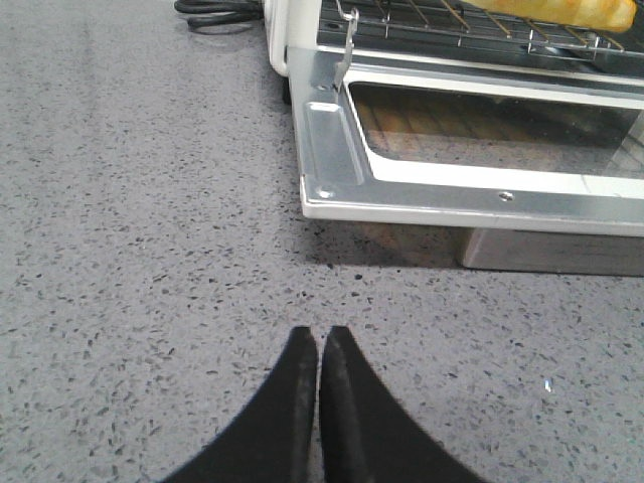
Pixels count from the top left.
Prompt: Is the point at column 125, row 149 or is the point at column 263, row 373 the farther one from the camera?
Response: The point at column 125, row 149

Prompt: Roughly how far is the point at column 410, row 60 from the point at column 263, row 373 in the actual scene? Answer in cm.
Response: 23.1 centimetres

Prompt: Measure the point at column 303, row 111 to the point at column 211, row 228, straight line. Answer in cm.
Response: 7.4 centimetres

Prompt: whats closer to the camera the point at column 417, row 331 or the point at column 410, row 60
Response: The point at column 417, row 331

Prompt: Could you estimate how far the point at column 600, row 259 is from the camera? Answer in cm.
Response: 21.9 centimetres

